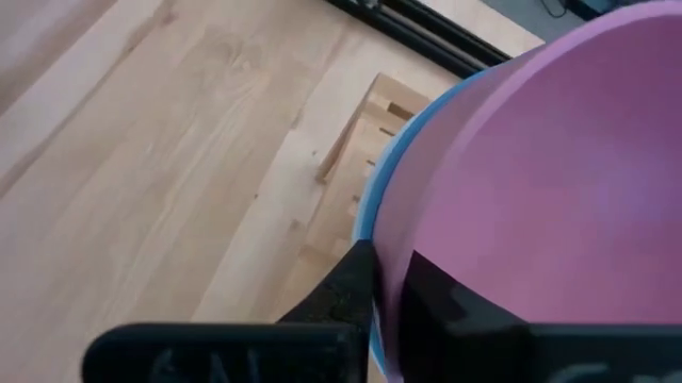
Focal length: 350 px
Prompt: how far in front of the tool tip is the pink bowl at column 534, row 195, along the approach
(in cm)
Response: 2.9

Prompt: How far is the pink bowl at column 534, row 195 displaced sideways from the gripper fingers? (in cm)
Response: right 6.4

